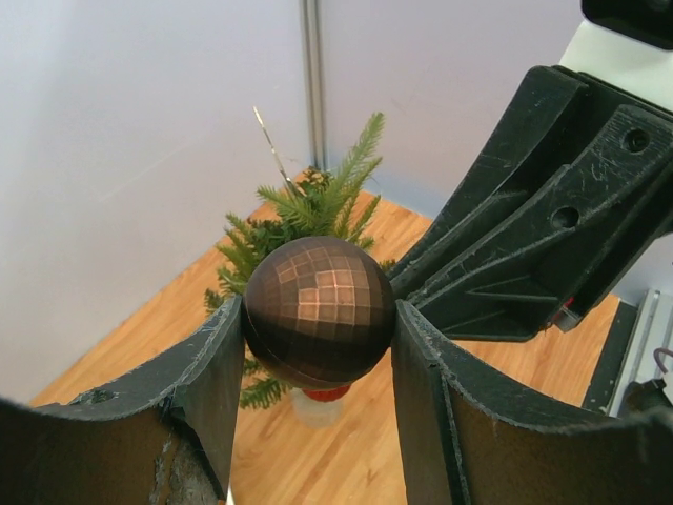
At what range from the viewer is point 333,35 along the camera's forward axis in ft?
2.897

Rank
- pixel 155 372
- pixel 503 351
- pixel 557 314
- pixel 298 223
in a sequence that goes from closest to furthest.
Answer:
pixel 155 372, pixel 557 314, pixel 298 223, pixel 503 351

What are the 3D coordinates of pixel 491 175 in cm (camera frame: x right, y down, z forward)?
(6.1, -3.0, 18.0)

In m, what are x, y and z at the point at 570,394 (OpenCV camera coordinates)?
(0.355, 0.215, 0.694)

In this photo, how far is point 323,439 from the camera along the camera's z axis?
0.654m

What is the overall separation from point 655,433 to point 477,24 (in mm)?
807

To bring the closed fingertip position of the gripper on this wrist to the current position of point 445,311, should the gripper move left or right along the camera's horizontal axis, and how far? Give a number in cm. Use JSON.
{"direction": "right", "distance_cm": 4.8}

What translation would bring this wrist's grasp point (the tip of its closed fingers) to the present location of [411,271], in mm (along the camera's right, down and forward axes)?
(34, -11, 26)

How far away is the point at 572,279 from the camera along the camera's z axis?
0.590 feet

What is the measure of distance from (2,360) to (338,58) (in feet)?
2.558

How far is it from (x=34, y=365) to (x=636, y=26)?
0.816m

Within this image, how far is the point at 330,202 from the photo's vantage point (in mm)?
399

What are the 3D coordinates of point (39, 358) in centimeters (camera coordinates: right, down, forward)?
(-46.2, 16.4, 68.6)

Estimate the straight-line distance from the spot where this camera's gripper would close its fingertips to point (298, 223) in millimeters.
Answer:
241

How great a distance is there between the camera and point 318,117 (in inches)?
40.19

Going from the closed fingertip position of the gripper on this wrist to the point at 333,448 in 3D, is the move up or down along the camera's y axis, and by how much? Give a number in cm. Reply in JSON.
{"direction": "down", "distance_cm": 26.1}

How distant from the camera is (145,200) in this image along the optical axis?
0.741 metres

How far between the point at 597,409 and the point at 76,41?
0.878 metres

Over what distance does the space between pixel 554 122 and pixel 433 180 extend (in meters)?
0.805

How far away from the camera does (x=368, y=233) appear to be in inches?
37.15

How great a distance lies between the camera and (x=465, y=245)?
0.582 ft

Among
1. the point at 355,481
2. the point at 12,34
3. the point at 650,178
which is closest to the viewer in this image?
the point at 650,178

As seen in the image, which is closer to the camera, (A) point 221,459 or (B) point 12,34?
(A) point 221,459

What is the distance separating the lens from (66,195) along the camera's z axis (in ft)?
2.043

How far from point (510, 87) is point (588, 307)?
0.655 metres

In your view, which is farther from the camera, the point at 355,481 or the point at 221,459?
the point at 355,481

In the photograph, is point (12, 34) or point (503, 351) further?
point (503, 351)
